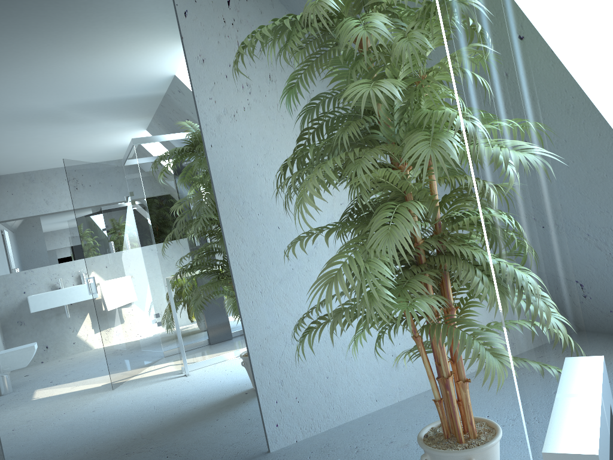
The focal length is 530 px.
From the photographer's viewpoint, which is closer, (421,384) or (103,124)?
(103,124)

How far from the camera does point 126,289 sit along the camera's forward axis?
2420mm

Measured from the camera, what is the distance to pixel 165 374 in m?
2.46

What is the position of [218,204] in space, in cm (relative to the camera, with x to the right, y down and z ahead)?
(-43, -12, 261)

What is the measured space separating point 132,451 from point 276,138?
1644 mm

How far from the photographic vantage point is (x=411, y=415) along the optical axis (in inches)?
107

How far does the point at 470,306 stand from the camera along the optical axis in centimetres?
183

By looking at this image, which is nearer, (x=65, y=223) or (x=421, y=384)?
(x=65, y=223)

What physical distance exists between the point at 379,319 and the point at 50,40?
190 centimetres

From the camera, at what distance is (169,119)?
2.56m

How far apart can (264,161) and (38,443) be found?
1623 millimetres

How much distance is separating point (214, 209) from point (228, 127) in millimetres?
418

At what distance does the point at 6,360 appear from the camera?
221 cm

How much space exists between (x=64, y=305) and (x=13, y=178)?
0.58 m

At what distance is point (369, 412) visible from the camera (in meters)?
2.86

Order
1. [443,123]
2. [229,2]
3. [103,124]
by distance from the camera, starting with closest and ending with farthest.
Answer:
[443,123] < [103,124] < [229,2]

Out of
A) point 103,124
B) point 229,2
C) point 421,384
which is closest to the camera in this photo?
point 103,124

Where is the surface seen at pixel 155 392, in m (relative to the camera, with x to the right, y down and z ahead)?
(-0.69, 0.75, 2.44)

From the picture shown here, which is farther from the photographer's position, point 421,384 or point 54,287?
point 421,384

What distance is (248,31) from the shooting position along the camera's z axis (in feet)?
8.98

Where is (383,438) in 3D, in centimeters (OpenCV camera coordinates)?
(36, 99, 252)

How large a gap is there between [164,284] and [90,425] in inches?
26.9

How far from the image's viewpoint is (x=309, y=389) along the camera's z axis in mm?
2727
